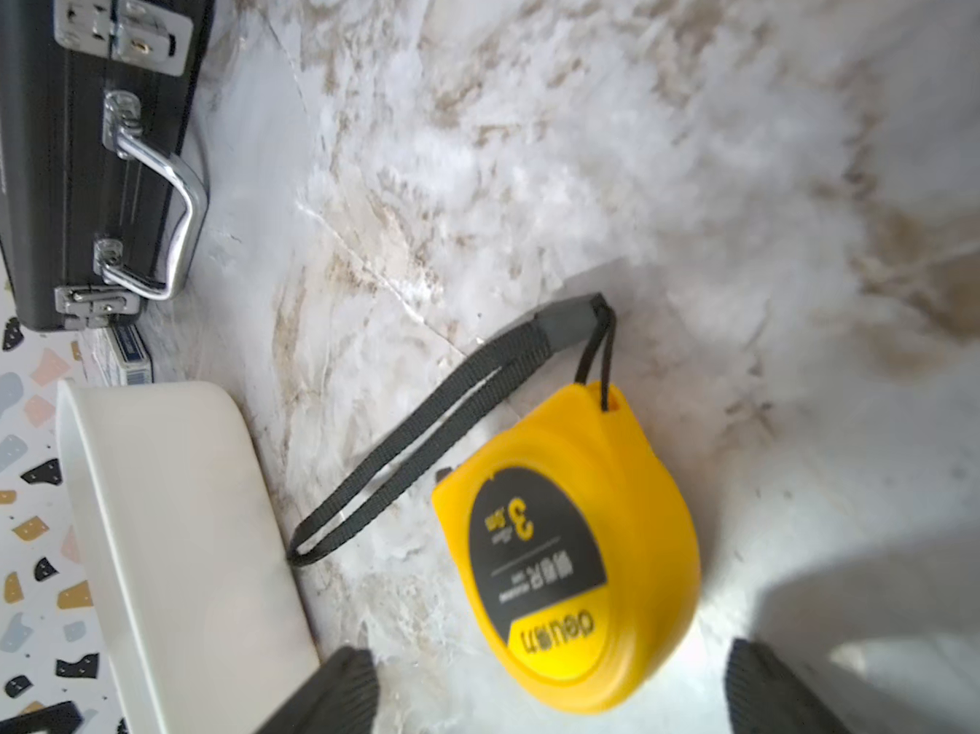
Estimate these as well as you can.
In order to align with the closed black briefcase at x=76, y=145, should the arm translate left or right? left
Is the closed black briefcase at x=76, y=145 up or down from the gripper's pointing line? up
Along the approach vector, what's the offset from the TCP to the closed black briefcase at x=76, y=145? approximately 7.3 in
